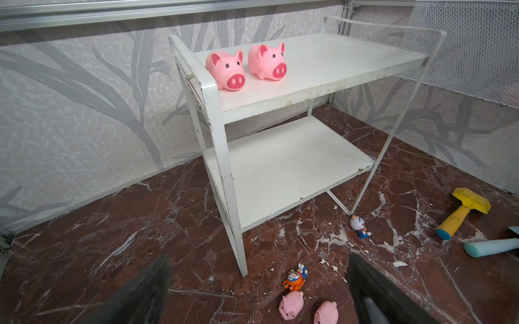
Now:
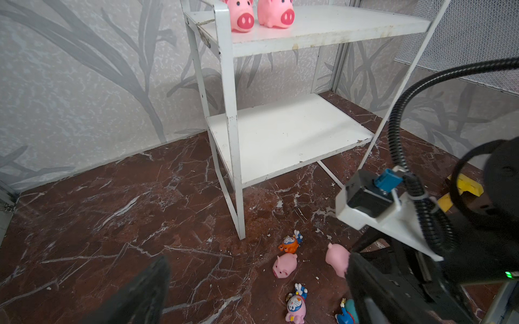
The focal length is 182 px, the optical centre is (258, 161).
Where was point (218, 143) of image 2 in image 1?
[214, 180]
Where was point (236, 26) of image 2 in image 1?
[226, 86]
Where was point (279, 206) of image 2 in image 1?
[281, 235]
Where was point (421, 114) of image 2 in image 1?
[420, 125]
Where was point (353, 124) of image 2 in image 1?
[353, 151]
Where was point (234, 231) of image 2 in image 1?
[236, 266]
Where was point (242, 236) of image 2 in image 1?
[244, 273]
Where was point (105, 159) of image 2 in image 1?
[102, 191]
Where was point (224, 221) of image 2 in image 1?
[225, 256]
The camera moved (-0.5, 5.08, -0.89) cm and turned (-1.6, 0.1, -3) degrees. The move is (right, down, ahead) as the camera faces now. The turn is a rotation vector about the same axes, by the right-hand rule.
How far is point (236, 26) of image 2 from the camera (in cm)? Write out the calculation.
Same point in image 1: (226, 86)
Lens distortion: small, but non-square pixels can throw off triangulation
Depth ~ 17.5 cm
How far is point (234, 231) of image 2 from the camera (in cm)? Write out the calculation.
Same point in image 1: (236, 266)
Lens distortion: small, but non-square pixels can throw off triangulation
Depth ~ 39.5 cm
